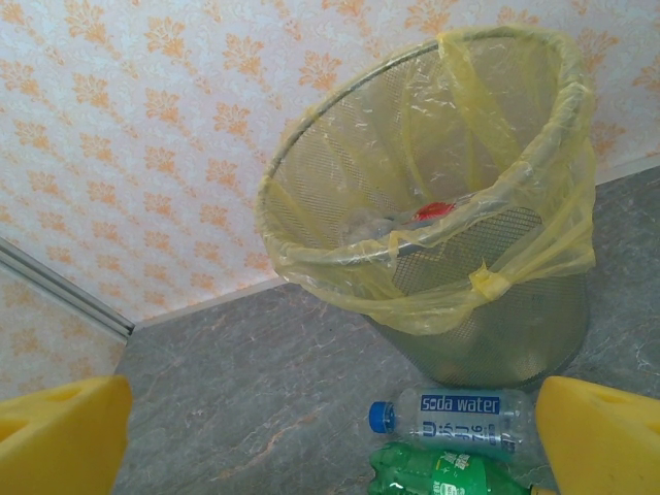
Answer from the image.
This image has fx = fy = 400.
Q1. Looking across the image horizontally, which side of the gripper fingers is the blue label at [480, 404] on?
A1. Right

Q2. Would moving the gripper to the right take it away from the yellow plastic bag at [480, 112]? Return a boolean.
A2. False

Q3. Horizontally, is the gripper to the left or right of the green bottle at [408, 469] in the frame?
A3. Left

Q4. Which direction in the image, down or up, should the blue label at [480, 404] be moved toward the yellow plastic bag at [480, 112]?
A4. Up

